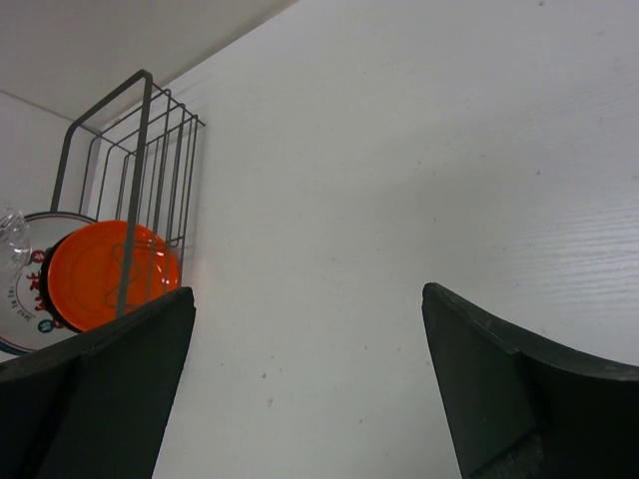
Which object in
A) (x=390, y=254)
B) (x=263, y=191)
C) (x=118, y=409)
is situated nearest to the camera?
(x=118, y=409)

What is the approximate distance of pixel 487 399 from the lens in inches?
3.59

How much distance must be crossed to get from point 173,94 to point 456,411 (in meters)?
0.720

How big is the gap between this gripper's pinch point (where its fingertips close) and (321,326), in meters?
0.249

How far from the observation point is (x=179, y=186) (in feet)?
1.986

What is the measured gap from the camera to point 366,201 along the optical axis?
39.1 cm

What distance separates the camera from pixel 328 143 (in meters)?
0.439

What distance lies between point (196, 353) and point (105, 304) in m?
0.127

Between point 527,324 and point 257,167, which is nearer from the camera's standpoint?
point 527,324

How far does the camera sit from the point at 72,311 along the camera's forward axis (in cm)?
46.6

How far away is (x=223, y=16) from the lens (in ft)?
1.881

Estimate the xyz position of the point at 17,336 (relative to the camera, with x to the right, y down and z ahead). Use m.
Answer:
(-0.387, 0.120, 0.496)

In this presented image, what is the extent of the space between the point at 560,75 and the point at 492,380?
31.1 centimetres

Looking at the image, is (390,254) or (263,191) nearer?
(390,254)

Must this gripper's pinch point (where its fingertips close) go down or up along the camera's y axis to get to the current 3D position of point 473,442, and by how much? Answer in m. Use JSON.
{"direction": "down", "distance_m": 0.032}

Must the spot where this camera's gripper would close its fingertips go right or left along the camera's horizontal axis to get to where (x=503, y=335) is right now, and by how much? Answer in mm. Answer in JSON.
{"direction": "right", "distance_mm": 48}

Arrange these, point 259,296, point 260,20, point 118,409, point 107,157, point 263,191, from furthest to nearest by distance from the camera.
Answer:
point 107,157 → point 260,20 → point 263,191 → point 259,296 → point 118,409

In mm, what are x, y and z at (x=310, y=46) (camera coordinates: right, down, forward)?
(-14, -248, 497)

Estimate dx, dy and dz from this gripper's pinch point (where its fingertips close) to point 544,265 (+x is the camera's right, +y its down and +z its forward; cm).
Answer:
(16.7, -0.2, 13.6)

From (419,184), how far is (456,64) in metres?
0.119

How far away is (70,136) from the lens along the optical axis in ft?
2.116

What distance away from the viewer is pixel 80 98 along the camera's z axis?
77.4cm

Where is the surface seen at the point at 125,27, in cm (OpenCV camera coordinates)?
(-29.8, -32.7, 59.4)

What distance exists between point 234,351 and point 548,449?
422 mm

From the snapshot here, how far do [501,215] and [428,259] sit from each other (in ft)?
0.224

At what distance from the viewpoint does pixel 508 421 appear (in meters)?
0.081

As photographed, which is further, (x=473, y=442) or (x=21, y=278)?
(x=21, y=278)
